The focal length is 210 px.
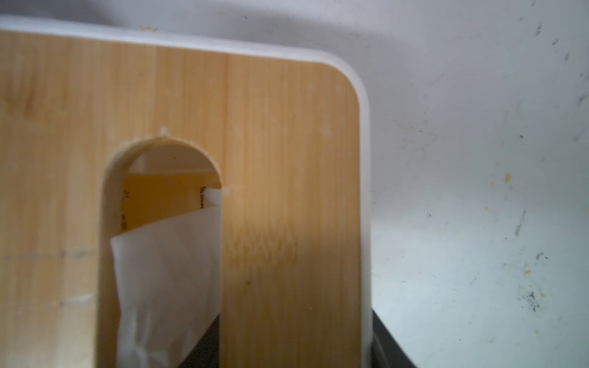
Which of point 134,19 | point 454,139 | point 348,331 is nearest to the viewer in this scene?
point 348,331

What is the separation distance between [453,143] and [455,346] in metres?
0.164

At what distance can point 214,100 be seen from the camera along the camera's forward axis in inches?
2.43

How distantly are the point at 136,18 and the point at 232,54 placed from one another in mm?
132

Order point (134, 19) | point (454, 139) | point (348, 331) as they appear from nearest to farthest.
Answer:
point (348, 331) → point (134, 19) → point (454, 139)

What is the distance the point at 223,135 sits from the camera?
62 millimetres

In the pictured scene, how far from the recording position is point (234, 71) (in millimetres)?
63

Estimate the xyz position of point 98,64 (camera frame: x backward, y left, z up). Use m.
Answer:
(-0.058, 0.055, 0.031)

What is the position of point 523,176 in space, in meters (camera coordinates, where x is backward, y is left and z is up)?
(-0.175, -0.194, 0.004)

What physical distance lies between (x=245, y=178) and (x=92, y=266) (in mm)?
49

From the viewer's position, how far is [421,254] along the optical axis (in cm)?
17.0

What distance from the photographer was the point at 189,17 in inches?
5.55

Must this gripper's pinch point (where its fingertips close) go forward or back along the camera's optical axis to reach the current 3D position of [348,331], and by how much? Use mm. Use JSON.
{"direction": "back", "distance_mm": 40}

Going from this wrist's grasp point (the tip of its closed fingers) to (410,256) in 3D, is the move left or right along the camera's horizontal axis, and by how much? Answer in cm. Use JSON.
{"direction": "right", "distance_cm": 9.4}

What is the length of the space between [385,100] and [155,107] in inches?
6.05

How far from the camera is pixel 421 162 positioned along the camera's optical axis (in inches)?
6.50

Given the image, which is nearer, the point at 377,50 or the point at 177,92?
the point at 177,92

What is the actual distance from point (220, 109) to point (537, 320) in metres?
0.303

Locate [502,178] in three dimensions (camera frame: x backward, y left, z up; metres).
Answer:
(-0.173, -0.174, 0.003)

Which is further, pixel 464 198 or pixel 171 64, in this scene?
pixel 464 198

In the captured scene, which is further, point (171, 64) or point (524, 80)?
point (524, 80)

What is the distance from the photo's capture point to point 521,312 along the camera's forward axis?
0.183 m

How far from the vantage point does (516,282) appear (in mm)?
181

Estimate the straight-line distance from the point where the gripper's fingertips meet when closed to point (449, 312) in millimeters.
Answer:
163

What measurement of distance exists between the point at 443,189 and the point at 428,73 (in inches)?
3.44

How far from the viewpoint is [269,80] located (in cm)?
6.4

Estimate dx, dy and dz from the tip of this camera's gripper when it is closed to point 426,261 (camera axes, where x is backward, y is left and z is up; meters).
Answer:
(-0.076, -0.108, -0.011)
